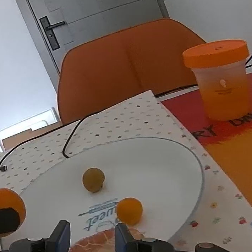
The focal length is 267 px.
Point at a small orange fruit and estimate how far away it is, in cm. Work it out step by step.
Pixel: (128, 210)
Endpoints: (116, 212), (142, 212)
Span in pixels = 142 - 116 = 26 px
Physical span: about 2.4 cm
Distance from the camera = focal length * physical span / span in pixels = 267 * 2.4 / 26 = 24.6 cm
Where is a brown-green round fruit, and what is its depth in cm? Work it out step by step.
Pixel: (93, 179)
Endpoints: (93, 167), (93, 193)
Span in pixels = 193 - 167 = 26 px
Physical span: about 3.0 cm
Distance from the camera = focal length * physical span / span in pixels = 267 * 3.0 / 26 = 30.8 cm
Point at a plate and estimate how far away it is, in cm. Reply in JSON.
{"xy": [168, 159], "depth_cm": 27.3}
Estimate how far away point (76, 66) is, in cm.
72.2
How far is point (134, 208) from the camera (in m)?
0.236
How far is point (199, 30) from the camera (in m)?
1.190
